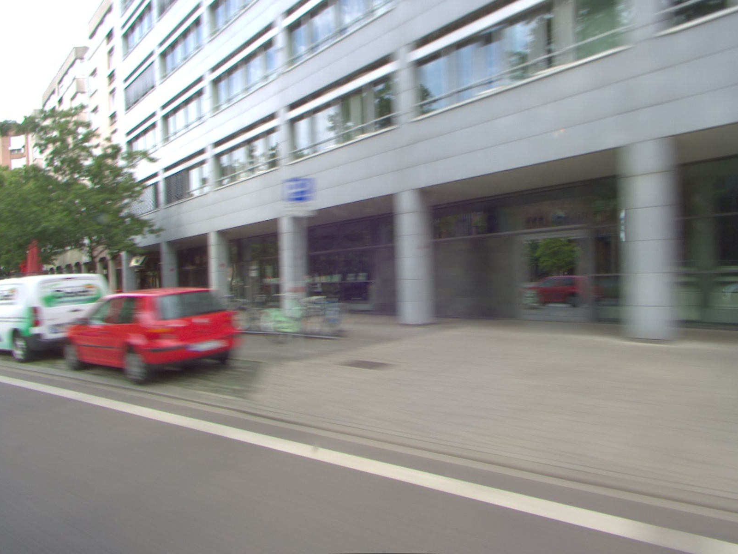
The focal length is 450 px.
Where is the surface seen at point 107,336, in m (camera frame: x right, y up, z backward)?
(-4.41, -0.96, -7.77)

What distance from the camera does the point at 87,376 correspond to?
8.00 m

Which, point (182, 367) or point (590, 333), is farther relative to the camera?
point (590, 333)

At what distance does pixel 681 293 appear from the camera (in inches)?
399

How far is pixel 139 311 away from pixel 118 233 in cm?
1493

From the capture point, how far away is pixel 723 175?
11.4m

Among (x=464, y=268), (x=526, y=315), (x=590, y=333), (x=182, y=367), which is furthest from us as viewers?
(x=464, y=268)

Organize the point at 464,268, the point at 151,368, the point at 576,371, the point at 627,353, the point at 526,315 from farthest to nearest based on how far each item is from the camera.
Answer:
the point at 464,268 > the point at 526,315 > the point at 627,353 > the point at 151,368 > the point at 576,371

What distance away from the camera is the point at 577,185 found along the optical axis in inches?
465

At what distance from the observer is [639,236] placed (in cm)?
850

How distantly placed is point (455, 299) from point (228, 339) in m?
8.65

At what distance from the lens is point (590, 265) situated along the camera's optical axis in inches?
455

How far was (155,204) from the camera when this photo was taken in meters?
26.8

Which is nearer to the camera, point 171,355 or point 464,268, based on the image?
point 171,355

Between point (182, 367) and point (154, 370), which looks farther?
point (182, 367)

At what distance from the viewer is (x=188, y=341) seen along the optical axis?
718 cm

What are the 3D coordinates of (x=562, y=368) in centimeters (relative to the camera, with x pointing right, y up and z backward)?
(299, -135, -687)

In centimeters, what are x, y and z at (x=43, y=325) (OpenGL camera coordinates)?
(-689, -99, -980)

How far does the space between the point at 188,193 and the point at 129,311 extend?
686 inches

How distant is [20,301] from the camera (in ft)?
33.1

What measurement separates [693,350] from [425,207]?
7.21 meters

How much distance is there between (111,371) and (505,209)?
42.6 ft

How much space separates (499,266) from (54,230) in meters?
17.5
